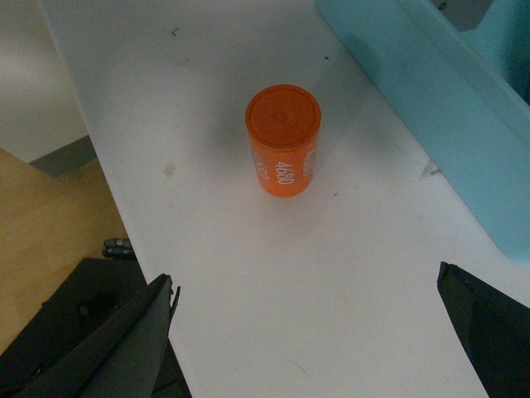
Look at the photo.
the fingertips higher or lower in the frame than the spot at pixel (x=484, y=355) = higher
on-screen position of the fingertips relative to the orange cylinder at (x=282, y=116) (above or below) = below
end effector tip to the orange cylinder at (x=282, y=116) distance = 12 centimetres
